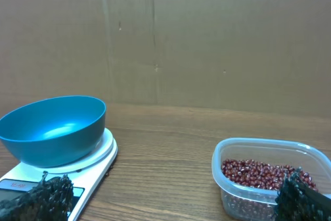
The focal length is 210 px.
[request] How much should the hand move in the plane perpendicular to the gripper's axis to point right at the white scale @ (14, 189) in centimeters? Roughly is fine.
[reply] 24 cm left / 17 cm down
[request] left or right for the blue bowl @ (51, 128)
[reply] left
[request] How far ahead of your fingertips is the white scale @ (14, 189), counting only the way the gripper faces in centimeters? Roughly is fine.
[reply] 16 cm
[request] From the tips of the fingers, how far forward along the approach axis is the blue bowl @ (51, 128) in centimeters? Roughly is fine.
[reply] 29 cm
